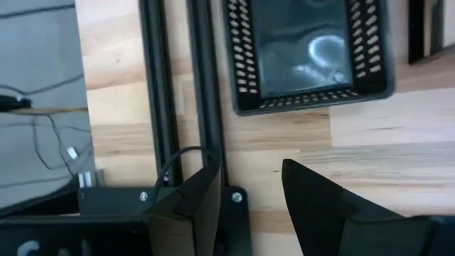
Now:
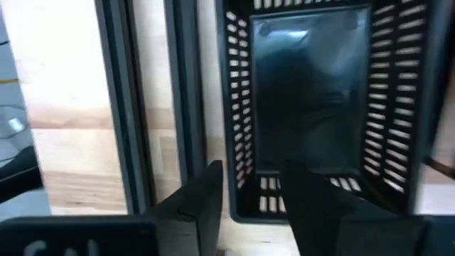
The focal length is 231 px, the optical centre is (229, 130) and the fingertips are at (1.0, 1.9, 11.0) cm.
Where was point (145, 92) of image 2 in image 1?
[170, 46]
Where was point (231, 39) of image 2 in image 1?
out of view
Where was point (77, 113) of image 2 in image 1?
[120, 72]
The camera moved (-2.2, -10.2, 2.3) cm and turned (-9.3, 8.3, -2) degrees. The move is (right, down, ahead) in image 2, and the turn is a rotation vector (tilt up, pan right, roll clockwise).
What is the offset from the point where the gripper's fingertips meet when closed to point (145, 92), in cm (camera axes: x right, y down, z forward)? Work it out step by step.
In image 1: (170, 46)
Lens distortion: small
With the camera's turn undone = (170, 46) rotated by (9.3, -8.3, 2) degrees = (130, -8)
Parallax in y = -8 - 92 = -100 px
Pixels from centre = -8 - 130 = -138 px
Depth = (focal length * move down - pixels from centre * move ahead) / parallax = (231 * (-10.2) - (-138) * 2.3) / (-100) = (-2356.2 - (-317.4)) / (-100) = -2038.8 / (-100) = 20.4 cm
Right of the camera = (x - centre x) * depth / focal length = (145 - 229) * 20.4 / 231 = -7.4 cm
Down from the camera = (y - centre y) * depth / focal length = (92 - 130) * 20.4 / 231 = -3.4 cm
Offset = (right, down, depth) - fingertips = (-7.4, -3.4, 20.4) - (1.0, 1.9, 11.0) = (-8.4, -5.3, 9.4) cm
Would closing now pinch that exact spot? no
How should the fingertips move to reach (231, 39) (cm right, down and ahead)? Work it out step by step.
In image 1: out of view, so can't triangulate
Estimated depth ~ 14.7 cm
Right of the camera = (x - centre x) * depth / focal length = (231 - 229) * 14.7 / 231 = 0.1 cm
Down from the camera = (y - centre y) * depth / focal length = (39 - 130) * 14.7 / 231 = -5.8 cm
Offset = (right, down, depth) - fingertips = (0.1, -5.8, 14.7) - (1.0, 1.9, 11.0) = (-0.9, -7.7, 3.7) cm
Would closing now pinch that exact spot? no
